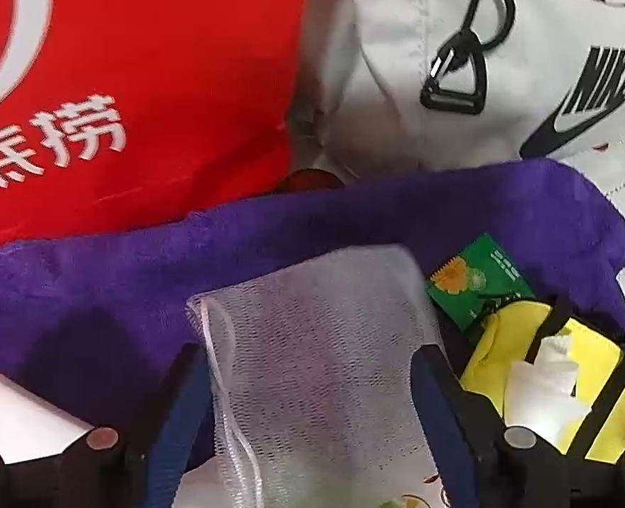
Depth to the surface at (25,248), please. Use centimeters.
15.5 centimeters.

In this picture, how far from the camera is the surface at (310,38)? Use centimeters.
17.9 centimeters.

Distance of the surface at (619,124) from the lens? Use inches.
10.5 inches.

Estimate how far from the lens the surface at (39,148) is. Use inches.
4.8 inches.

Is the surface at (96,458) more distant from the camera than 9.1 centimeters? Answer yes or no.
No.

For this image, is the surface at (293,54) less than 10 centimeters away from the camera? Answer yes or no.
No.

